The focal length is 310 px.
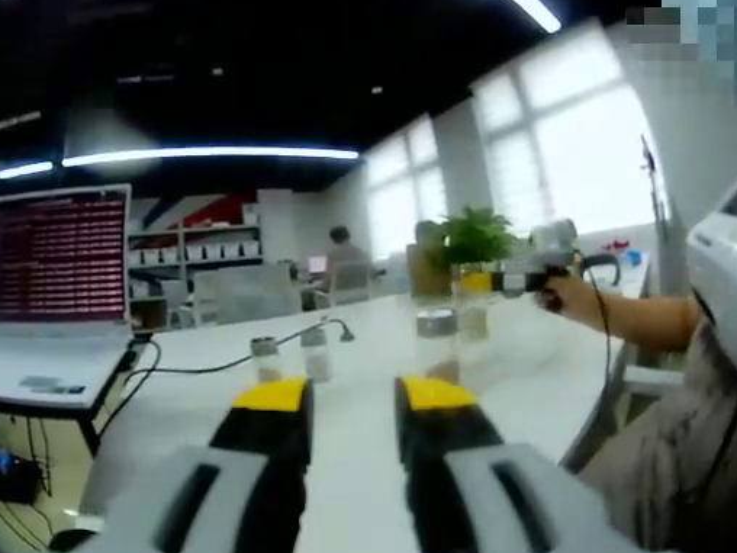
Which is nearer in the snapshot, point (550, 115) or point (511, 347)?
point (511, 347)

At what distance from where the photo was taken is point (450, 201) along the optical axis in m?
3.32

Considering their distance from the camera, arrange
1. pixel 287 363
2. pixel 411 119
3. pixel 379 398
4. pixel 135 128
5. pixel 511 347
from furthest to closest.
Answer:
1. pixel 411 119
2. pixel 135 128
3. pixel 287 363
4. pixel 511 347
5. pixel 379 398

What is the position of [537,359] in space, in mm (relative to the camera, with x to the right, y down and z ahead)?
(282, 145, 439)

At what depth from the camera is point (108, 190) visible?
34.9 cm

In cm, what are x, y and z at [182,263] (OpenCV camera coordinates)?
(-304.3, -14.5, 429.9)

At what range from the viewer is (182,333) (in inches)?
39.11

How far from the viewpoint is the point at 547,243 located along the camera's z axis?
1.284 ft

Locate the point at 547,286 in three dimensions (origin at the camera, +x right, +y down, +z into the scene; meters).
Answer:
(0.266, 0.021, 0.396)

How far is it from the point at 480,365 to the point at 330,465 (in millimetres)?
315

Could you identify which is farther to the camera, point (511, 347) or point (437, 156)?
point (437, 156)

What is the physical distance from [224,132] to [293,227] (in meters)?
2.33

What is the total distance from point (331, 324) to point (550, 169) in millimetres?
2394

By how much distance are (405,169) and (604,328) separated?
387.4cm

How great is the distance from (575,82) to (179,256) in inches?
225.46

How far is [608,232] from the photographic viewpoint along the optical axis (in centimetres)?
188.2

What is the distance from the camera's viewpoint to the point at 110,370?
0.726ft

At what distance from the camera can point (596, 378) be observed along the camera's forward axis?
1.015 feet

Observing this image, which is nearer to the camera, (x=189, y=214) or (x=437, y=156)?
(x=437, y=156)

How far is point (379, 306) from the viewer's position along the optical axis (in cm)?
132.0

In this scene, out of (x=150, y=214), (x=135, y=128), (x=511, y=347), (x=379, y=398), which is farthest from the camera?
(x=150, y=214)

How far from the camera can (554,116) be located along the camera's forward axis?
6.724ft

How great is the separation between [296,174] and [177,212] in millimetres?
2307
